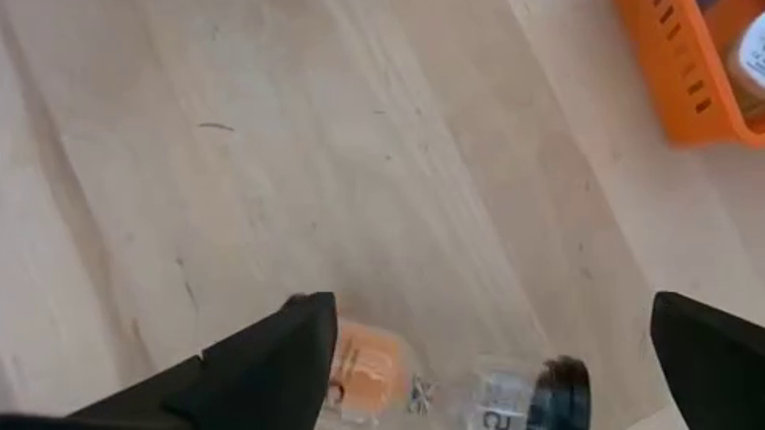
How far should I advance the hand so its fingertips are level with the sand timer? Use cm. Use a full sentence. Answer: In the gripper's forward direction, the gap from the tips to the sand timer measures 5.5 cm.
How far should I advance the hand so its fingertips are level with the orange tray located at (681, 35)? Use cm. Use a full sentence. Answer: In the gripper's forward direction, the gap from the tips to the orange tray measures 9.9 cm.
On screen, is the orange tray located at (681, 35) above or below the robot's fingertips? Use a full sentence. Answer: The orange tray located at (681, 35) appears above the robot's fingertips in the photo.
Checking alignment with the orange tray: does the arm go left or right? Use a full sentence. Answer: From the hand's current position, the orange tray is to the right.
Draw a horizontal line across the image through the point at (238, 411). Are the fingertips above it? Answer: Yes.
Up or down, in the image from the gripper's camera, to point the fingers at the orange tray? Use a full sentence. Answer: To point right at the orange tray, the image-frame shift for the gripper is up.
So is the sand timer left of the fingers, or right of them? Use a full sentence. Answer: Compared with the jaws, the sand timer is off to the right.
